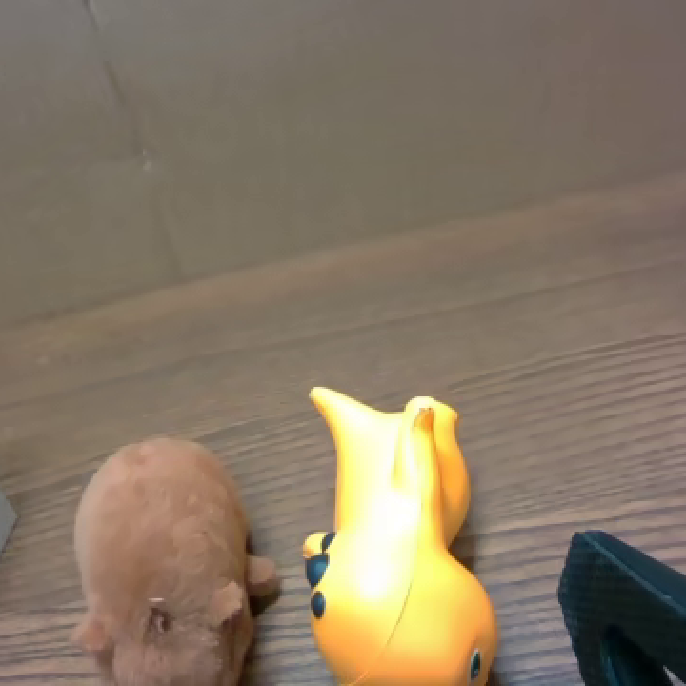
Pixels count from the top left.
Operator: The plush stays where it is. Does the yellow plastic toy need to be moved left or right to reach it?
Robot: left
Operator: As seen in this image, should the gripper go down or up to get clear of the plush?
Robot: up
